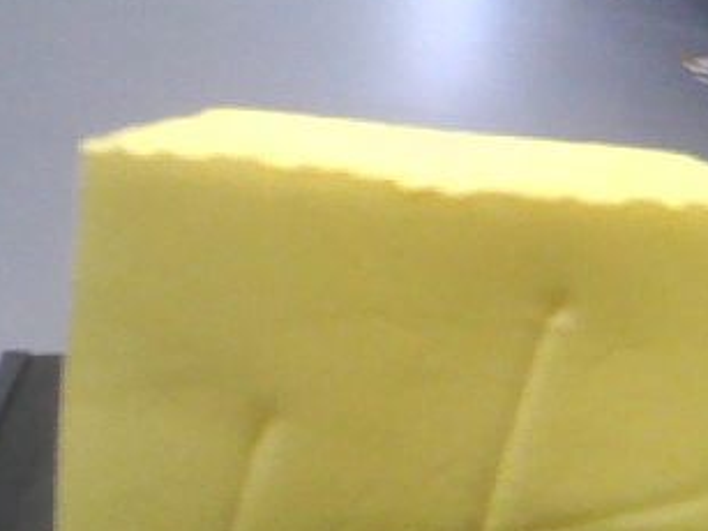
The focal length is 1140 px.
Query: Is the yellow foam block at <448, 382> less than 20 cm out from the lens?
A) Yes
B) No
Result: A
Query: What's the distance to pixel <453, 499> from the camera position?
A) 8 cm
B) 4 cm
C) 2 cm
Result: A
Query: camera to pixel <144, 105> distance pls
A) 200 cm
B) 96 cm
C) 414 cm
D) 860 cm
Result: A
Query: i need the depth for pixel <568, 188>
A) 18 cm
B) 27 cm
C) 12 cm
D) 8 cm
Result: D
